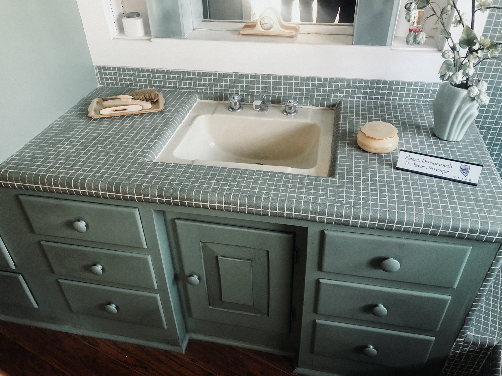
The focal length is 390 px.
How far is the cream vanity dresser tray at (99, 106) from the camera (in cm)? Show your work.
Edges: (88, 108), (164, 103)
Physical span across the line of sight ≈ 28.7 cm
Span in pixels = √((164 - 88)² + (108 - 103)²) = 76 px
Distance = focal length × physical span / span in pixels = 390 × 28.7 / 76 = 147.3 cm
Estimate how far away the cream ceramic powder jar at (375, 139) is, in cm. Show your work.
Edges: (356, 138), (398, 138)
Physical span across the line of sight ≈ 12.8 cm
Span in pixels = 398 - 356 = 42 px
Distance = focal length × physical span / span in pixels = 390 × 12.8 / 42 = 118.9 cm
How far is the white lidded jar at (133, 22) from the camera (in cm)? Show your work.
Edges: (133, 11), (133, 36)
Physical span across the line of sight ≈ 9.6 cm
Span in pixels = 36 - 11 = 25 px
Distance = focal length × physical span / span in pixels = 390 × 9.6 / 25 = 149.8 cm
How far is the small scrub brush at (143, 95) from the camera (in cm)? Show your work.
Edges: (127, 94), (158, 94)
Physical span across the line of sight ≈ 11.8 cm
Span in pixels = 158 - 127 = 31 px
Distance = focal length × physical span / span in pixels = 390 × 11.8 / 31 = 148.5 cm
